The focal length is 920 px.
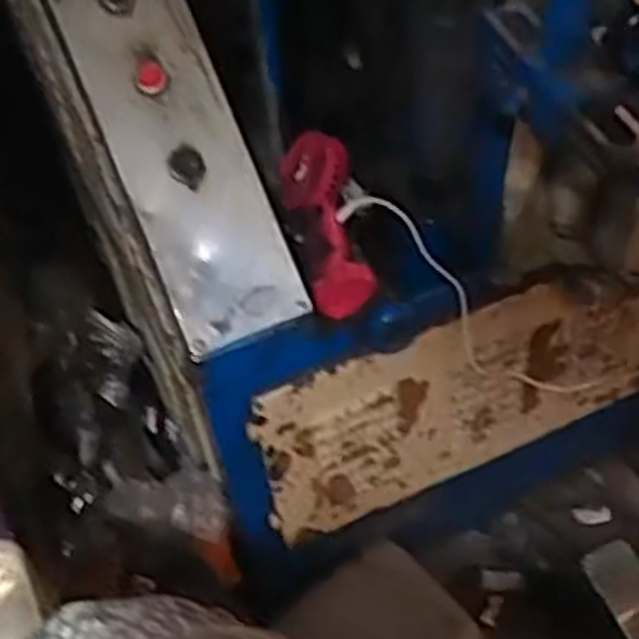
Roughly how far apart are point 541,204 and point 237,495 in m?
0.489

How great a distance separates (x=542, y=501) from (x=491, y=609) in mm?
191

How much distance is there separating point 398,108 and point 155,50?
0.322 metres

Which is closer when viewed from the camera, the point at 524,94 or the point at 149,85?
the point at 524,94

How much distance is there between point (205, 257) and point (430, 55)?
345 millimetres

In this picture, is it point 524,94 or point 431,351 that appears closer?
point 524,94

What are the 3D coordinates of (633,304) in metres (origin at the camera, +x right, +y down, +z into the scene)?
(0.385, -0.018, 1.132)

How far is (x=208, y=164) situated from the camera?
904mm

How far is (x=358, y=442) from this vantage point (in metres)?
1.066

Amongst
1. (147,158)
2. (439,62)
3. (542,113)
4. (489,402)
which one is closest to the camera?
(542,113)

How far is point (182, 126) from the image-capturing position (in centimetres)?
89.7

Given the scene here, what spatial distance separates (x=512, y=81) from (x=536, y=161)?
0.223m

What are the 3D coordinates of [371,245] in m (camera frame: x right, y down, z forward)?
(0.056, -0.081, 1.005)

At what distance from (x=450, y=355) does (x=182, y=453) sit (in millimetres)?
359

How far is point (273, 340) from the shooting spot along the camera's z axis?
0.889 metres

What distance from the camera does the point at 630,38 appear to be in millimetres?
649

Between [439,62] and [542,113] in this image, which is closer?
[542,113]

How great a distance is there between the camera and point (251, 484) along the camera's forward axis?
3.499 ft

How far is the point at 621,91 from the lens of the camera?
701 millimetres

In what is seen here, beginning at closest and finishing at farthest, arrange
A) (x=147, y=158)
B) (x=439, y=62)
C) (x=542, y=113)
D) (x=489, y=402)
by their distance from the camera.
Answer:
1. (x=542, y=113)
2. (x=147, y=158)
3. (x=439, y=62)
4. (x=489, y=402)

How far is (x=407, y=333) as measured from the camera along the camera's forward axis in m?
0.912

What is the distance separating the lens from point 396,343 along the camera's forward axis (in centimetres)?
92.3

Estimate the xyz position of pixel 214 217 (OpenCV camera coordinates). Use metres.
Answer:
(-0.102, -0.099, 0.900)
